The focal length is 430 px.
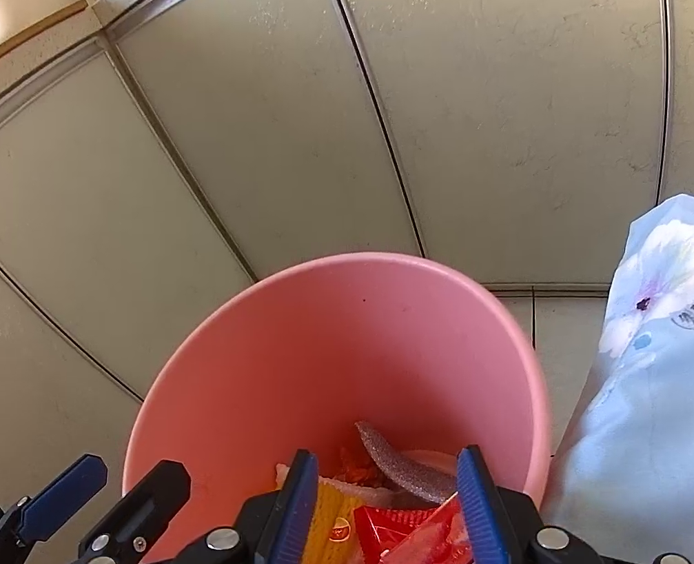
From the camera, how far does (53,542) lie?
1.306 feet

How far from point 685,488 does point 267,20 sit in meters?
0.624

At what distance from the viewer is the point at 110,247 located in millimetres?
582

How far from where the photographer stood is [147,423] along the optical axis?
0.732 feet

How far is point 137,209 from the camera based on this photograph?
63.2 cm

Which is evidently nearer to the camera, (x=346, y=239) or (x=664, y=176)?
(x=664, y=176)

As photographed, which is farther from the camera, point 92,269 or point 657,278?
point 92,269

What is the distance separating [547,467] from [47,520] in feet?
0.734

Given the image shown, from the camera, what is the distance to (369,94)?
54.5cm

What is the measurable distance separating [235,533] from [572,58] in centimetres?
56.0

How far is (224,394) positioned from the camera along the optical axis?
0.269 metres

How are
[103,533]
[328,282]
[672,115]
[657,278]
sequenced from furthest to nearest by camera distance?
[672,115], [328,282], [657,278], [103,533]

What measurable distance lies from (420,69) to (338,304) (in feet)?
1.252

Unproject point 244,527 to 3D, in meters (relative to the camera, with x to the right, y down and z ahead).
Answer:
(-0.024, 0.052, 0.080)

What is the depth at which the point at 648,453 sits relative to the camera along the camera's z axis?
0.122 meters

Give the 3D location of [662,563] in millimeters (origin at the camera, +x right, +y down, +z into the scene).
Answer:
(60, 52, 51)

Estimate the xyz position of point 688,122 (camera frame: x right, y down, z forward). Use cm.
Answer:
(43.8, -23.8, 40.1)

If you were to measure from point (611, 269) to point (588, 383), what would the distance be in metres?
0.550

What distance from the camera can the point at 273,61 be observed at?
539mm

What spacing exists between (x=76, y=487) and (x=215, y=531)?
151 mm

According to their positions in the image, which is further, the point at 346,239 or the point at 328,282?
the point at 346,239

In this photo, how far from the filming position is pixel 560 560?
5.9cm

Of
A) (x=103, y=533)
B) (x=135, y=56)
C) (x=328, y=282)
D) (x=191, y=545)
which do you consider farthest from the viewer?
(x=135, y=56)
